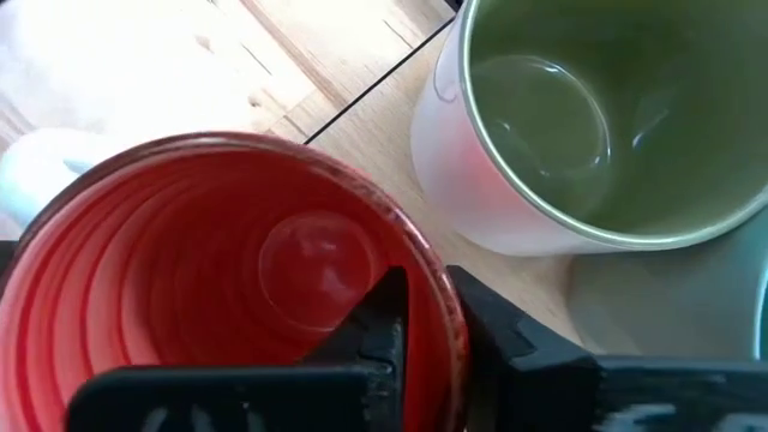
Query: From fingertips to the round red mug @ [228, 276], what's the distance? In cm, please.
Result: Distance is 7.0 cm.
